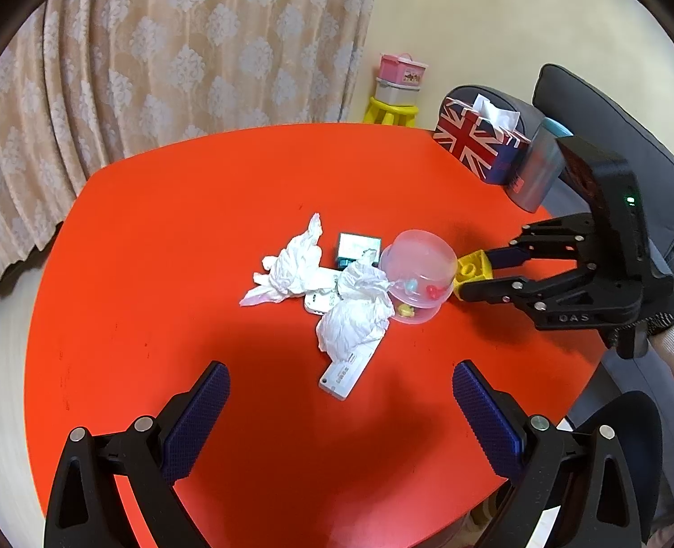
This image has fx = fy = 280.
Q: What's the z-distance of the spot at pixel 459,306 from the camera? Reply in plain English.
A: The camera sees the spot at pixel 459,306 at a depth of 0.220 meters.
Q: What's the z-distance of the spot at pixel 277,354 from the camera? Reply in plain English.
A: The camera sees the spot at pixel 277,354 at a depth of 0.173 meters.
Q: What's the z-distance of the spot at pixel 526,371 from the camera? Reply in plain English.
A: The camera sees the spot at pixel 526,371 at a depth of 0.185 meters.
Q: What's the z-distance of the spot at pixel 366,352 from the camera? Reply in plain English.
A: The camera sees the spot at pixel 366,352 at a depth of 0.173 meters.
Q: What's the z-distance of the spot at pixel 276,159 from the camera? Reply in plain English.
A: The camera sees the spot at pixel 276,159 at a depth of 0.334 meters.
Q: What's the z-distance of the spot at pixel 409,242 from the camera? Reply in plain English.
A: The camera sees the spot at pixel 409,242 at a depth of 0.193 meters.
